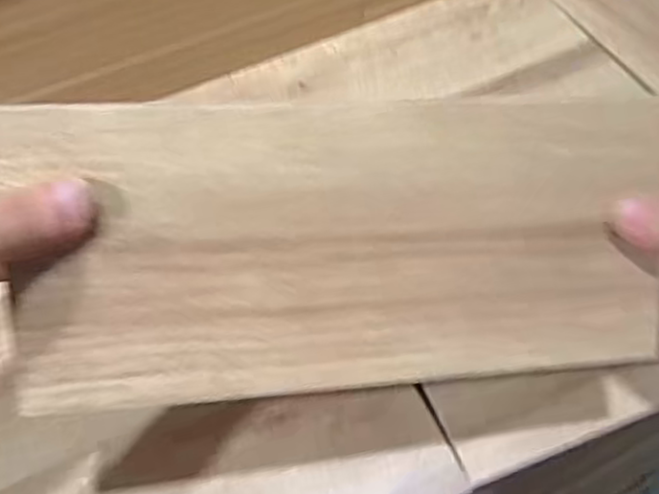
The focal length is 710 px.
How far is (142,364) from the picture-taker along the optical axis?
319 millimetres

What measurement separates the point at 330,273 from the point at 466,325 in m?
0.071

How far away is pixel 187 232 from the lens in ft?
1.013

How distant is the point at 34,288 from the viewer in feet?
0.998

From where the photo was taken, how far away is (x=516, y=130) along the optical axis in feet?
1.027

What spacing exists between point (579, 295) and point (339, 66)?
14.02 inches

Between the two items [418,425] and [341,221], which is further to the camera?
[418,425]

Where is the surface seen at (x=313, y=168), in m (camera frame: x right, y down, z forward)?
(-0.006, -0.034, 0.306)

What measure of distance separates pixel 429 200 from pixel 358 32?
372mm

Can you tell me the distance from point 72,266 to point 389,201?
137 mm

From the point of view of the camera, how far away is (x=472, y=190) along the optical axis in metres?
0.315

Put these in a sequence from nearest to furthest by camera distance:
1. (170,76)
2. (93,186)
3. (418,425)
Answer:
(93,186)
(418,425)
(170,76)

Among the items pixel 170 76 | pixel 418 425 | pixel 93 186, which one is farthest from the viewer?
pixel 170 76

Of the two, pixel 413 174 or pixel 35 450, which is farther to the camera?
pixel 35 450

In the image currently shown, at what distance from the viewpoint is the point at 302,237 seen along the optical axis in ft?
1.029

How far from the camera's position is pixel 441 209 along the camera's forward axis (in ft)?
1.037

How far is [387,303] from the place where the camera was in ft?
1.073

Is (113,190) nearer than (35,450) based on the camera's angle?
Yes

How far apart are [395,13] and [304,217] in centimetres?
40.3

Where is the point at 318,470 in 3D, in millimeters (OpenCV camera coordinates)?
(-6, 134, 427)

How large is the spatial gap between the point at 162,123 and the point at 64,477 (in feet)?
0.825

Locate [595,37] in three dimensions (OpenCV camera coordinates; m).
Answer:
(0.240, -0.188, 0.623)

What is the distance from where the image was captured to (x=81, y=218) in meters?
0.291
